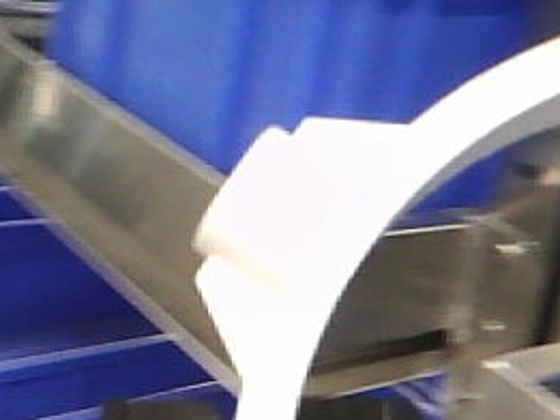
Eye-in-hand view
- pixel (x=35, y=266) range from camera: 1398 mm
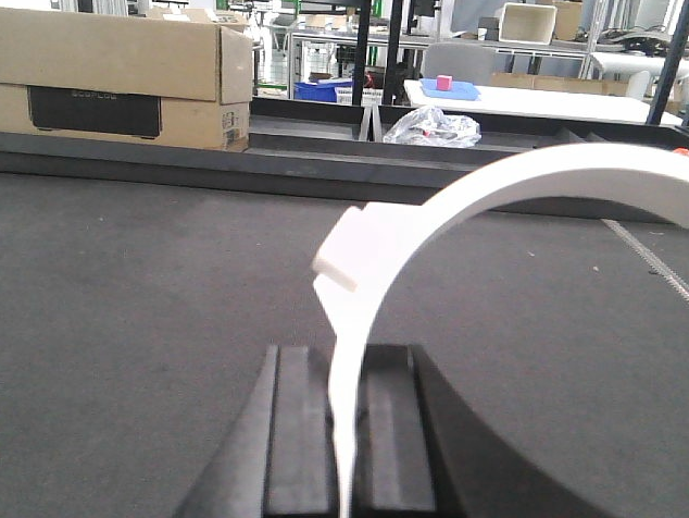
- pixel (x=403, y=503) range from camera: 73 mm
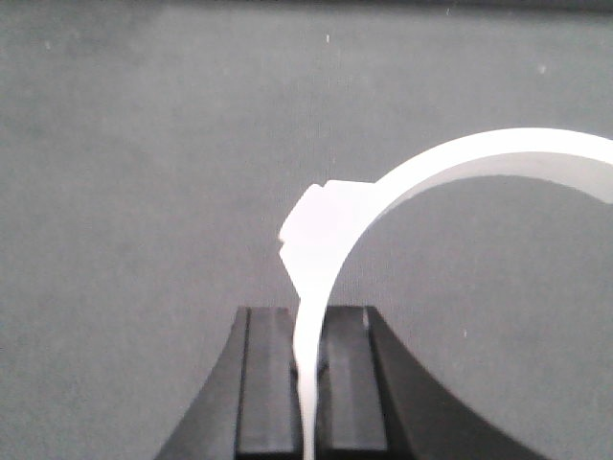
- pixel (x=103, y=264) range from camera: 445 mm
